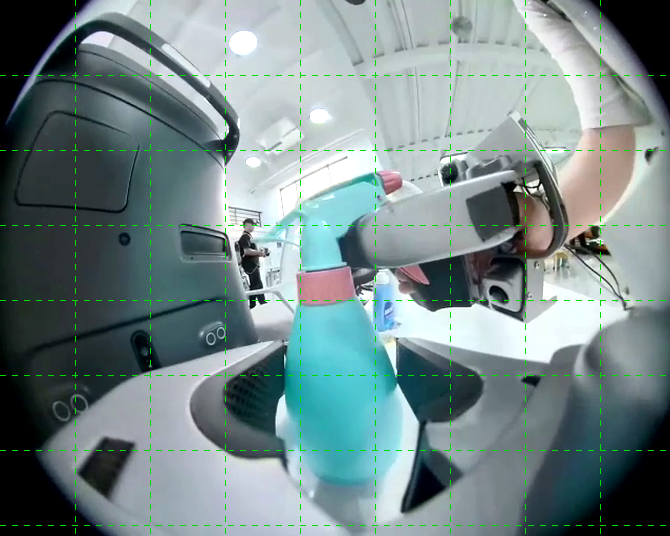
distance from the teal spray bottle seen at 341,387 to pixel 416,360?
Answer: 4.8 cm
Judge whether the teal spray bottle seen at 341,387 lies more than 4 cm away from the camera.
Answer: yes
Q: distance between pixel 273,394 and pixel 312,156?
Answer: 574.8 cm
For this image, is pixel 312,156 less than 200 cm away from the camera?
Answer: no
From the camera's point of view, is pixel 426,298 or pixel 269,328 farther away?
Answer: pixel 269,328
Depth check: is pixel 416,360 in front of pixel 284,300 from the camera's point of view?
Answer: yes
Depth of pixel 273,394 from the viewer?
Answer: 8.3 cm
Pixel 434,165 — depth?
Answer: 304.7 cm
